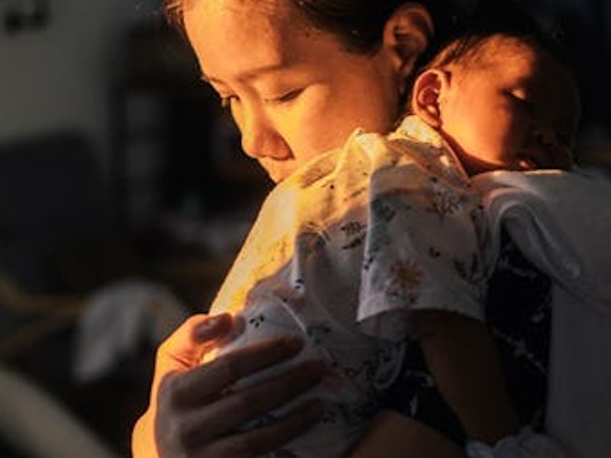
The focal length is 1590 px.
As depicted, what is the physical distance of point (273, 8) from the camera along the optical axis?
1.03 metres

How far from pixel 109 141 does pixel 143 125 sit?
0.16 meters

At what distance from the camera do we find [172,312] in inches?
179

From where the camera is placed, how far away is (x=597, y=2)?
23.5 ft

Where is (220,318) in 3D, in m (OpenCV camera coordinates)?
(-0.05, 0.06, 1.03)

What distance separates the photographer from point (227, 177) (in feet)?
18.2

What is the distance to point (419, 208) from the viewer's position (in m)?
0.98

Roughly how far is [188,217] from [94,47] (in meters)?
0.66

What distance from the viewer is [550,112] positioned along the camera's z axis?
1.11 m

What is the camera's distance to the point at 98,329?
14.8 feet

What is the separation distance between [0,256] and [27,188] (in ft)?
0.73

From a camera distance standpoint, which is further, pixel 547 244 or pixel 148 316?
pixel 148 316

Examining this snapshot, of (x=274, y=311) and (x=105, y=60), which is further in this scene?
(x=105, y=60)

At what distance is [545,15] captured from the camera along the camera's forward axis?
23.0ft

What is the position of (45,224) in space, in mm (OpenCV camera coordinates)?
(-806, -15, 4991)

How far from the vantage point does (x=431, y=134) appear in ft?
3.53

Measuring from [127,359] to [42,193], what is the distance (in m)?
0.70

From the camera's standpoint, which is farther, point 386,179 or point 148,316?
point 148,316

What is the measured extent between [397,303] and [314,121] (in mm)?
180

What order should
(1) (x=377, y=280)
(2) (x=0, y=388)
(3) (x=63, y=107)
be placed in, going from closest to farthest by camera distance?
(1) (x=377, y=280) < (2) (x=0, y=388) < (3) (x=63, y=107)

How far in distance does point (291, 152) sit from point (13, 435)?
3.39m

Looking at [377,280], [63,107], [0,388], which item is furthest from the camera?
[63,107]

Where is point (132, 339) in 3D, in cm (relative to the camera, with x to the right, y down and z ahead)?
(-48, 31, 448)
